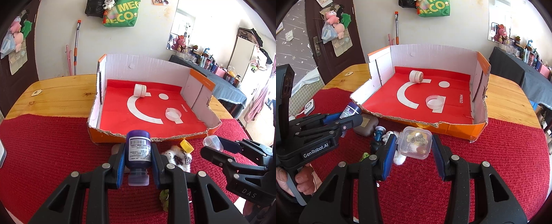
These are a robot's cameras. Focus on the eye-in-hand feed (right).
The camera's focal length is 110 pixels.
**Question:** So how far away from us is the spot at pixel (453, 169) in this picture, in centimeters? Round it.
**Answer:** 7

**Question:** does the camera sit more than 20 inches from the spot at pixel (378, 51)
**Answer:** No.

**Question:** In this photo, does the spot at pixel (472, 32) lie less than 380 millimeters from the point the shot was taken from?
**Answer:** No.

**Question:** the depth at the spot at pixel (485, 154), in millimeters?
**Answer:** 146

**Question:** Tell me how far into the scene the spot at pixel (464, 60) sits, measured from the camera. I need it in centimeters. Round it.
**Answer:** 25

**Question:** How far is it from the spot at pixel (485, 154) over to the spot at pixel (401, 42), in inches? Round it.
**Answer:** 55

